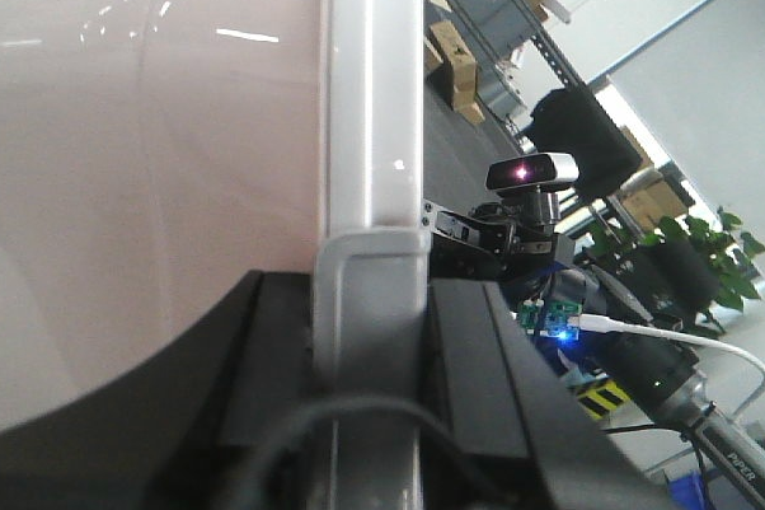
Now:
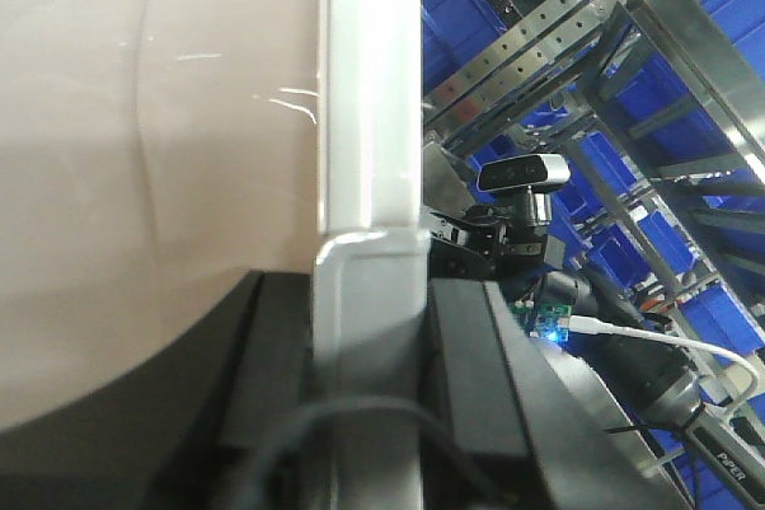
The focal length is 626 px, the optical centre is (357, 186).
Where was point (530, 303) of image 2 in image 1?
[540, 302]
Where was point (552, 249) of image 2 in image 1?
[562, 248]
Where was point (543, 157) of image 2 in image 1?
[552, 155]
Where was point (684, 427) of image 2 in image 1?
[693, 427]
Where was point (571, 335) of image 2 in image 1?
[581, 333]
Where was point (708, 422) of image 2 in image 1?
[718, 422]
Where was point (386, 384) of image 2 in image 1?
moved
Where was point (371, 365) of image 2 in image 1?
moved
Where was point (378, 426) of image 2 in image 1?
moved
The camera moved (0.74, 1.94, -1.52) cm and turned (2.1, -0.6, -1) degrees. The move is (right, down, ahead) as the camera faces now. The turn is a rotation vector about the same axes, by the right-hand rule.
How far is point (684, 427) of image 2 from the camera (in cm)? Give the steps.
In image 1: (693, 427)
Lens distortion: small
Without the rotation = (693, 427) rotated by (-2.1, 0.6, 1) degrees = (702, 461)
Disparity in y = 461 − 427 = 34 px
Pixels from centre = 461 − 186 = 275 px
Depth = (focal length × move down − pixels from centre × move ahead) / disparity = (626 × 1.94 − 275 × (-1.52)) / 34 = (1214.44 − (-418)) / 34 = 1632.44 / 34 = 48.0 cm
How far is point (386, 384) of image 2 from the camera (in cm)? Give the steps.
In image 1: it moved, so can't triangulate
Estimated depth ≈ 9.5 cm
